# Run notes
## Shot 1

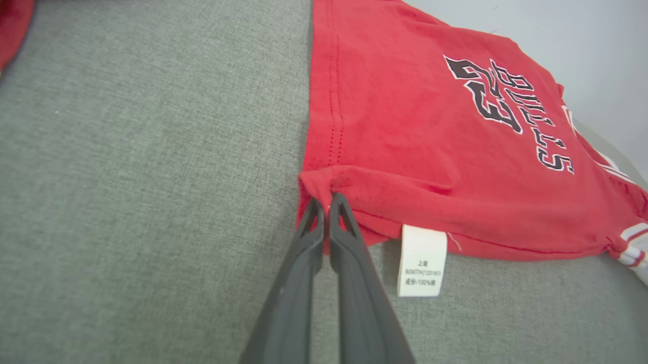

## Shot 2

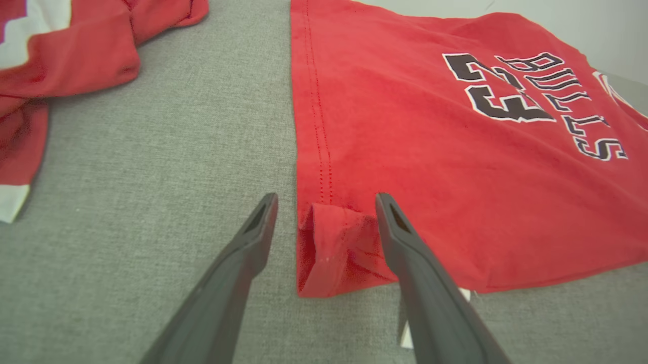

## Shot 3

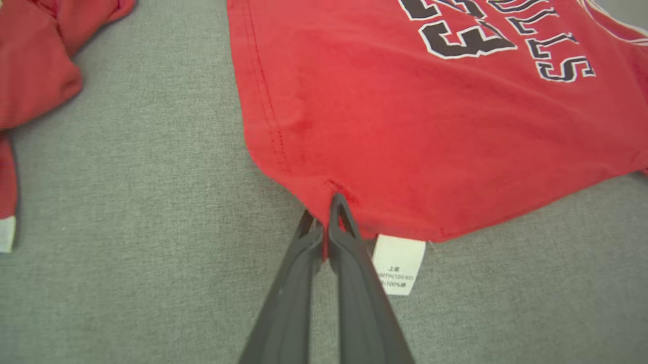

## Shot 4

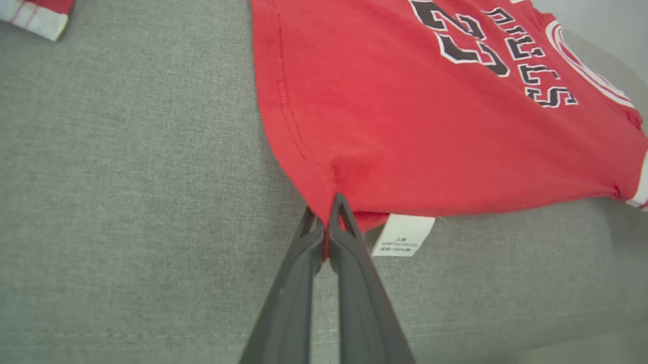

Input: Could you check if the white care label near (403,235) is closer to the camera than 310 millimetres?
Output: Yes
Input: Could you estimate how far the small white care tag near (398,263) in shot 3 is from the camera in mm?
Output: Approximately 122 millimetres
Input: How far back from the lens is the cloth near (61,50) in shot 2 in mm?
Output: Approximately 129 millimetres
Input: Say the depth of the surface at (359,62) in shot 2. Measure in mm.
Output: Approximately 192 millimetres
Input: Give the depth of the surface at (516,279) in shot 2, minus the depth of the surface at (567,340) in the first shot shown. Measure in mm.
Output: -23 millimetres
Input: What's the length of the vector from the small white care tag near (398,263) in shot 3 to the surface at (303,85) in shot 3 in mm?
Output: Approximately 121 millimetres
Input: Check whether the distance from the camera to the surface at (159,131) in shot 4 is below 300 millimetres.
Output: Yes
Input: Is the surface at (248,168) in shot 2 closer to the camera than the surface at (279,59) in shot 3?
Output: Yes
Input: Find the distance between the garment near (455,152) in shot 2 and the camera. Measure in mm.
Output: Approximately 158 millimetres
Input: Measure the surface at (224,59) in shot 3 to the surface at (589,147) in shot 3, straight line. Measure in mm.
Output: Approximately 261 millimetres
